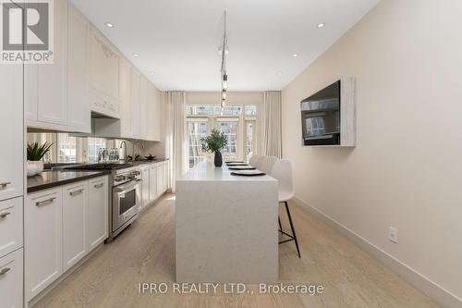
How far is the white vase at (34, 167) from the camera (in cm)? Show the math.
Opposite edges: (26, 168), (43, 168)
Real size ~ 15.1 cm
Size in pixels = 43 - 26 = 17 px
Focal length ~ 230 px
Distance from the camera = focal length * real size / size in pixels = 230 * 15.1 / 17 = 204.3 cm
